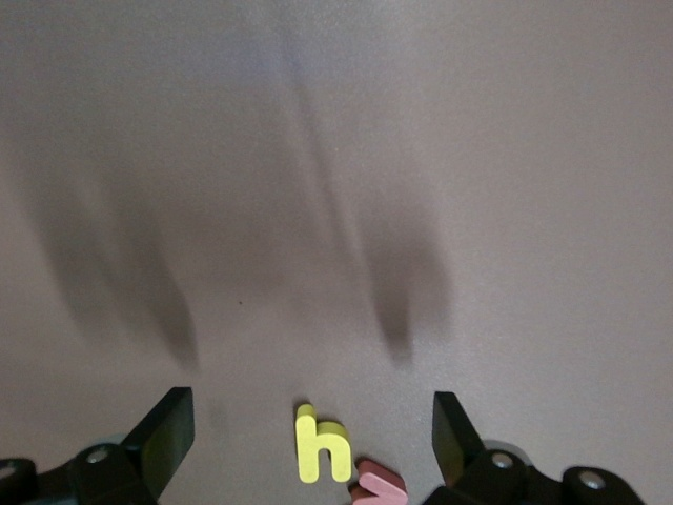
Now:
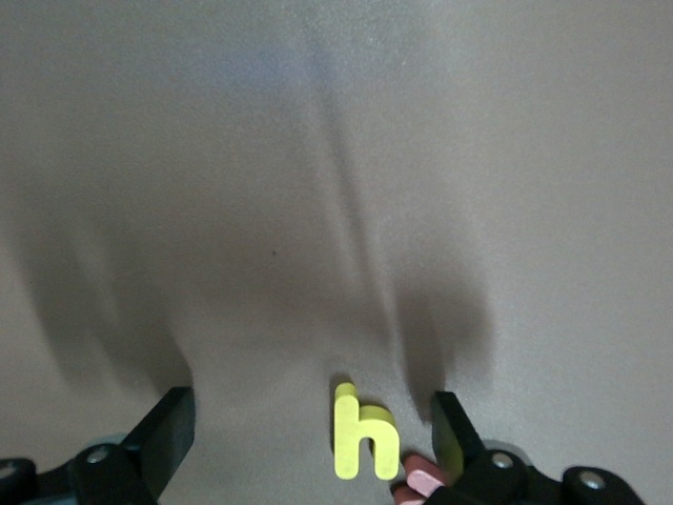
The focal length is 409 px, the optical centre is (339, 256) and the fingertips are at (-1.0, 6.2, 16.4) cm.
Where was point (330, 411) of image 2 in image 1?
[293, 428]
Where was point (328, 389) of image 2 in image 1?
[292, 410]
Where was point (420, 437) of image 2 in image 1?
[369, 445]
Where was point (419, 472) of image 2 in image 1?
[369, 475]
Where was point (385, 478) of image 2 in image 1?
[340, 480]
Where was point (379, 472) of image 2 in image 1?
[335, 476]
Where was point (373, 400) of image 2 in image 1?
[328, 417]
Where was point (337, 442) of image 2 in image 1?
[299, 453]
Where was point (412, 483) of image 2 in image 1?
[364, 484]
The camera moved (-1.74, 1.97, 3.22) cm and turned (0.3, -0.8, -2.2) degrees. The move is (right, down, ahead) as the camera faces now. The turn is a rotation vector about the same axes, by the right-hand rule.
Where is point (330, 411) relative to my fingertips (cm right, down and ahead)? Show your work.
Match in image 1: (293, 428)
Lens distortion: small
Corrected for the turn = (293, 428) rotated by (-0.3, 0.8, 2.2) degrees = (292, 428)
Disparity in x = 292 − 330 = -38 px
Pixels from centre = 292 − 339 = -47 px
Depth = (focal length × move right − pixels from centre × move ahead) ÷ disparity = (409 × (-1.74) − (-47) × 3.22) ÷ (-38) = (-711.66 − (-151.34)) ÷ (-38) = -560.32 ÷ (-38) = 14.7 cm
Right of the camera = (x − centre x) × depth ÷ focal length = (330 − 339) × 14.7 ÷ 409 = -0.3 cm
Down from the camera = (y − centre y) × depth ÷ focal length = (411 − 256) × 14.7 ÷ 409 = 5.6 cm
Offset = (right, down, depth) − fingertips = (-0.3, 5.6, 14.7) − (-1.0, 6.2, 16.4) = (0.7, -0.6, -1.7) cm
If I closed now, would that point be between the fingertips? yes
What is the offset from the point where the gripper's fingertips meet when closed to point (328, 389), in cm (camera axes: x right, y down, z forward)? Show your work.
Match in image 1: (292, 410)
Lens distortion: small
Corrected for the turn = (292, 410) rotated by (-0.3, 0.8, 2.2) degrees = (292, 410)
Disparity in x = 292 − 328 = -36 px
Pixels from centre = 292 − 339 = -47 px
Depth = (focal length × move right − pixels from centre × move ahead) ÷ disparity = (409 × (-1.74) − (-47) × 3.22) ÷ (-36) = (-711.66 − (-151.34)) ÷ (-36) = -560.32 ÷ (-36) = 15.6 cm
Right of the camera = (x − centre x) × depth ÷ focal length = (328 − 339) × 15.6 ÷ 409 = -0.4 cm
Down from the camera = (y − centre y) × depth ÷ focal length = (389 − 256) × 15.6 ÷ 409 = 5.1 cm
Offset = (right, down, depth) − fingertips = (-0.4, 5.1, 15.6) − (-1.0, 6.2, 16.4) = (0.6, -1.1, -0.8) cm
If I closed now, would that point be between the fingertips? maybe
